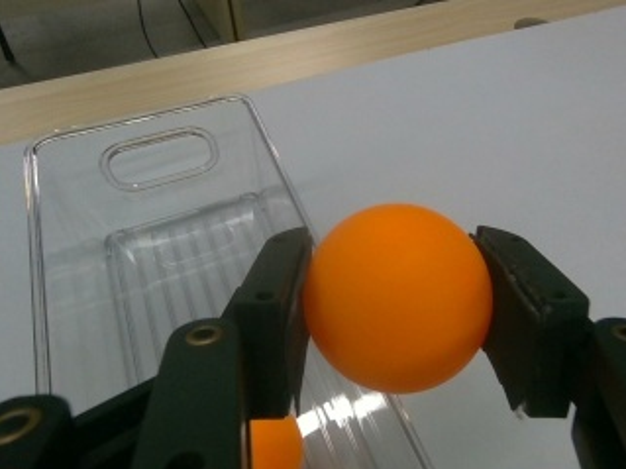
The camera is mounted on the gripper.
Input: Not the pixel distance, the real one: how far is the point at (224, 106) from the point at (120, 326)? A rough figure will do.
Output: About 12 centimeters
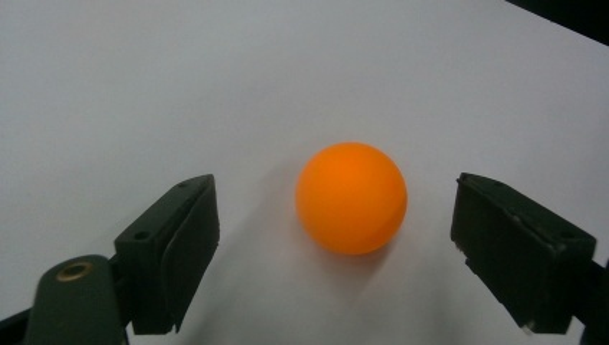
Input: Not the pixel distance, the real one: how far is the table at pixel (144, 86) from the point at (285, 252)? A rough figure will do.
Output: About 11 centimeters
